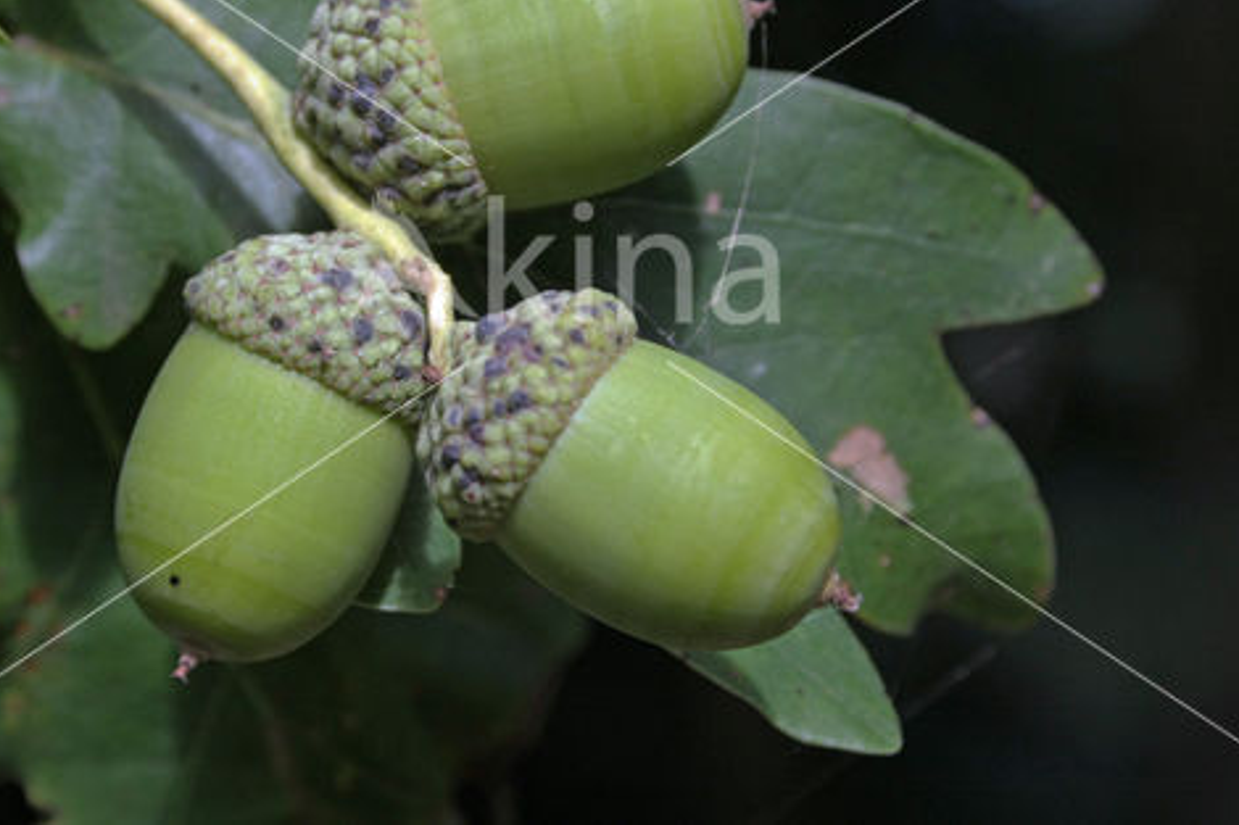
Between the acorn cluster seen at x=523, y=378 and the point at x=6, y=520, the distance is 1.9 inches.
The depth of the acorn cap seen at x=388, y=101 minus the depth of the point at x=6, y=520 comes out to -1.0 inches.
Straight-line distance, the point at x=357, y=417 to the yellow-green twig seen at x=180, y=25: 1.1 inches.
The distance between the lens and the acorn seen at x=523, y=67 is 5.1 inches.
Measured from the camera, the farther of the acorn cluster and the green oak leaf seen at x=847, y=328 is the green oak leaf.
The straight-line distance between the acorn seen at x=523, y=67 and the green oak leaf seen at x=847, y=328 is 1.4 inches.
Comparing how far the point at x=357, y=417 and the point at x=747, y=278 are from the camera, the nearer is the point at x=357, y=417.
